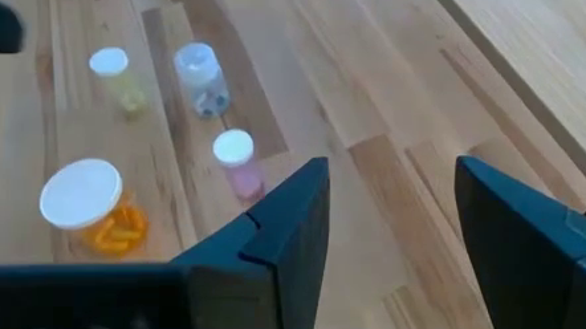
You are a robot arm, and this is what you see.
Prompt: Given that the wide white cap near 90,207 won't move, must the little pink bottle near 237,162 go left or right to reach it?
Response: Left

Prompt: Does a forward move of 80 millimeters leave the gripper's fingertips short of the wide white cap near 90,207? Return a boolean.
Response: True

